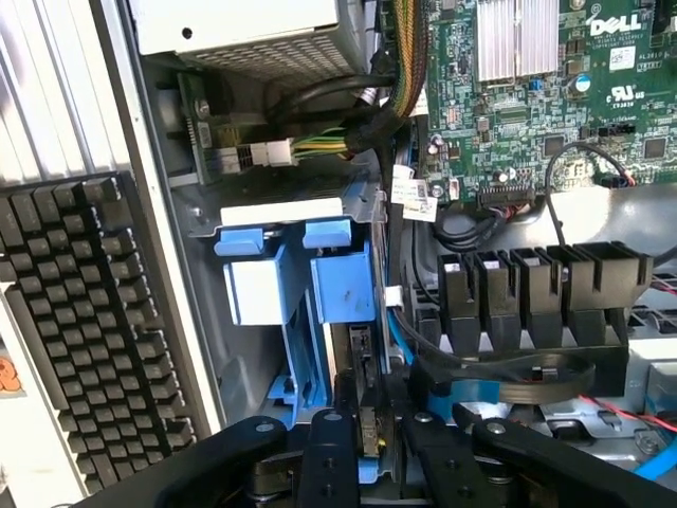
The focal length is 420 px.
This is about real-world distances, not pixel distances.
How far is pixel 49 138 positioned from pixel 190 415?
0.841 ft

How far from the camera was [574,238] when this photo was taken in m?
0.29

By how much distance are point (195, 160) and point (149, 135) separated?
2.4 cm

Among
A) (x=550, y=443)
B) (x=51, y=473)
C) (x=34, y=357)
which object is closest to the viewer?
(x=550, y=443)

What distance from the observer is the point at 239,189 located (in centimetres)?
19.3

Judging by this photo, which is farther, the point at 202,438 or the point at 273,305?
the point at 202,438

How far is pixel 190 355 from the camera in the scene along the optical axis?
156mm

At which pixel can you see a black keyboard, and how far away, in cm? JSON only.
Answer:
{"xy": [86, 340], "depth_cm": 34.0}

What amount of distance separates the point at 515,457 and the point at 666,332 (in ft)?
0.59

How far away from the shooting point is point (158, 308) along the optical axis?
0.34 m

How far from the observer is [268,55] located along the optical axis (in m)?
0.15

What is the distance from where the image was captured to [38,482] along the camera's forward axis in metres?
0.62

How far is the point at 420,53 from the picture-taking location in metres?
0.18

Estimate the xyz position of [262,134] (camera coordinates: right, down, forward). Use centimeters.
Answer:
(-3.9, -6.5, 21.8)

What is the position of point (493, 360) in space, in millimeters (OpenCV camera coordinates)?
(77, 50, 205)

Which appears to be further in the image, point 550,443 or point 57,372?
point 57,372

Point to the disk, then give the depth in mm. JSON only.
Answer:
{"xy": [342, 284], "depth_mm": 155}

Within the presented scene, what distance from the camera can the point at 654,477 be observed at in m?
0.17

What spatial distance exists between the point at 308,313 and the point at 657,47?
9.78 inches
